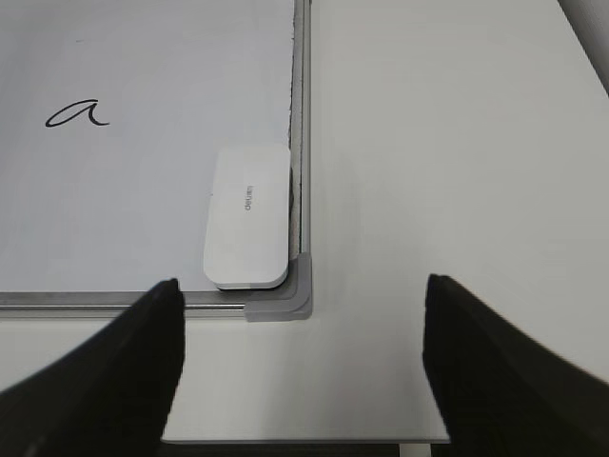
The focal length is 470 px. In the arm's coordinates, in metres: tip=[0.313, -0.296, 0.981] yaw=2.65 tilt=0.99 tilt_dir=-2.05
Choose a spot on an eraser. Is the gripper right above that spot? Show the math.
Eraser: at (247, 224)
Going straight down, the gripper lands at: (303, 424)
Error right in the picture: about -0.040 m
Error up in the picture: about 0.136 m
Picture right, in the arm's axes = (cos(yaw), sin(yaw)) = (cos(2.65), sin(2.65)) = (-0.882, 0.472)
Picture up, in the arm's axes = (-sin(yaw), cos(yaw)) = (-0.472, -0.882)
Move = error right * picture right + error up * picture up = -0.040 * (-0.882, 0.472) + 0.136 * (-0.472, -0.882) = (-0.029, -0.139) m
New position = tip + move = (0.313, -0.296) + (-0.029, -0.139) = (0.284, -0.435) m
Length of the move = sqrt((-0.029)^2 + (-0.139)^2) = 0.142 m
Lined up (within 0.02 m)? 0.142 >= 0.02, so no
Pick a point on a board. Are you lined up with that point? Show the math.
Board: at (142, 208)
Going straight down, the gripper lands at: (303, 424)
Error right in the picture: about -0.130 m
Error up in the picture: about 0.166 m
Picture right, in the arm's axes = (cos(yaw), sin(yaw)) = (cos(2.65), sin(2.65)) = (-0.882, 0.472)
Picture up, in the arm's axes = (-sin(yaw), cos(yaw)) = (-0.472, -0.882)
Move = error right * picture right + error up * picture up = -0.130 * (-0.882, 0.472) + 0.166 * (-0.472, -0.882) = (0.036, -0.208) m
New position = tip + move = (0.313, -0.296) + (0.036, -0.208) = (0.349, -0.504) m
Length of the move = sqrt(0.036^2 + (-0.208)^2) = 0.211 m
Lined up (within 0.02 m)? 0.211 >= 0.02, so no
